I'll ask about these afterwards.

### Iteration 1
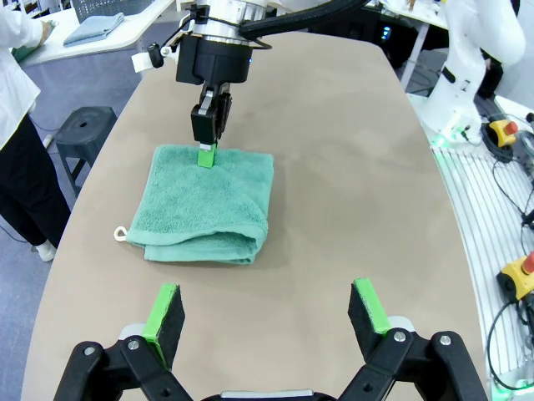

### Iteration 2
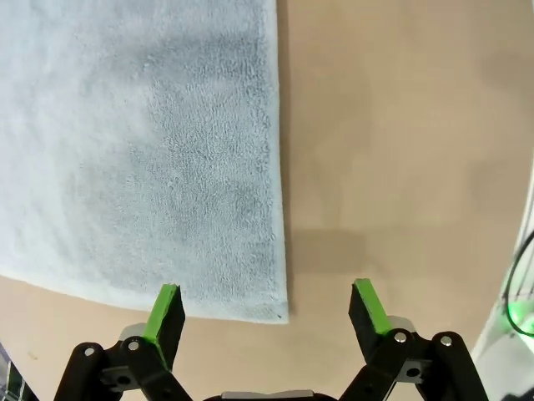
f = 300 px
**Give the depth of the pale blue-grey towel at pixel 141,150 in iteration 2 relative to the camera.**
16.6 centimetres.


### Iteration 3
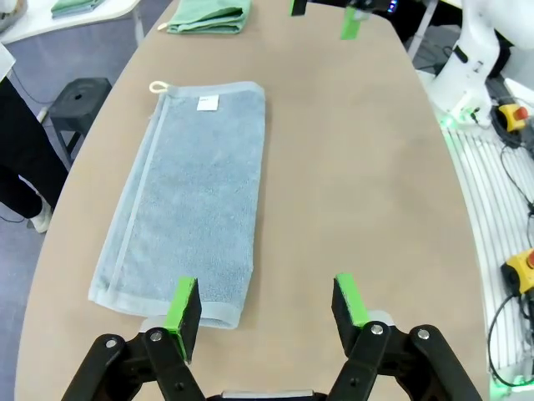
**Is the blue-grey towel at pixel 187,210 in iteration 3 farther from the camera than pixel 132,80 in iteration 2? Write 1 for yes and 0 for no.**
1

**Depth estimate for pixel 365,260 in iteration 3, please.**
34.8 centimetres.

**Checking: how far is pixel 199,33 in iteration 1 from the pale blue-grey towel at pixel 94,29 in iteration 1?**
74.1 centimetres.

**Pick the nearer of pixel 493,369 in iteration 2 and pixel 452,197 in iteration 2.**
Pixel 452,197 in iteration 2.

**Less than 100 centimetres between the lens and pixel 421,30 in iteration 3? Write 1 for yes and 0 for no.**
0

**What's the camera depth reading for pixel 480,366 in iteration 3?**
28.2 centimetres.

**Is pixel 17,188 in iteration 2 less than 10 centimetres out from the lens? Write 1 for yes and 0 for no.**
0

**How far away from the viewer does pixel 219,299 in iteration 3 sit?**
31.1 centimetres.

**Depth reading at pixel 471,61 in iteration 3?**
55.7 centimetres.

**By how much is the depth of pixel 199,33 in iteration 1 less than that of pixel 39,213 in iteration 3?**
73.9 centimetres.

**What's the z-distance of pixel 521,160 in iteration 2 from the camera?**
13.5 centimetres.

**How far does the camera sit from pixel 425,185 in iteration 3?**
41.1 centimetres.

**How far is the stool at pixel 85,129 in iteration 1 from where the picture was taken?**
117.0 centimetres.

